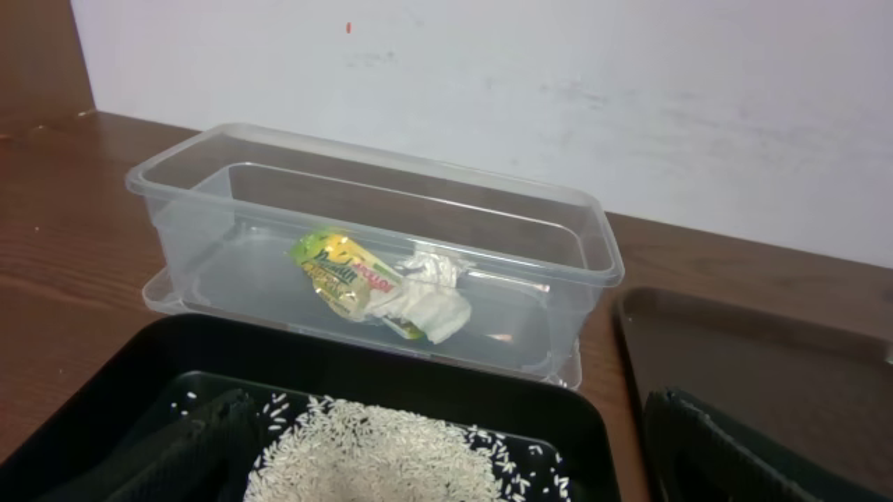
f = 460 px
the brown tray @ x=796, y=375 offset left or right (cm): 29.4 to the right
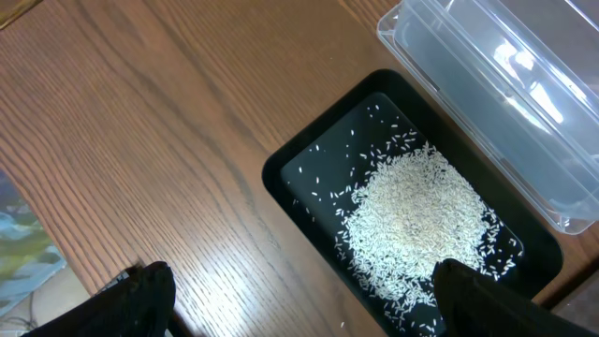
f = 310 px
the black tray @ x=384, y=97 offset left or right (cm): 9.7 to the right
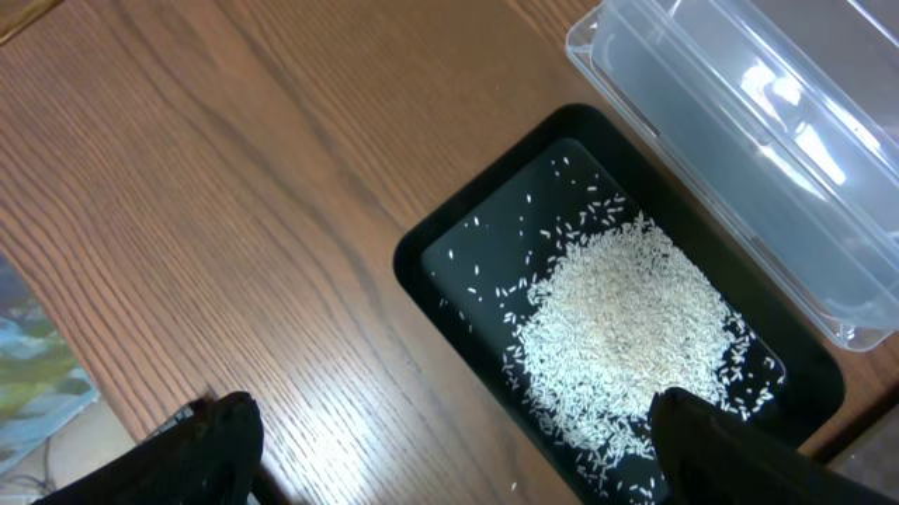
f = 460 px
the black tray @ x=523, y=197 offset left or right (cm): 5.4 to the right
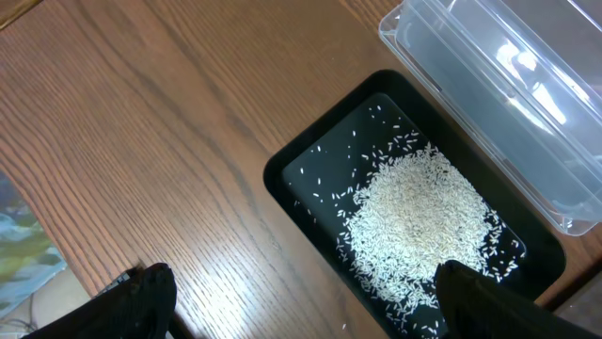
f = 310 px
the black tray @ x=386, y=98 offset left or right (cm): 9.7 to the right
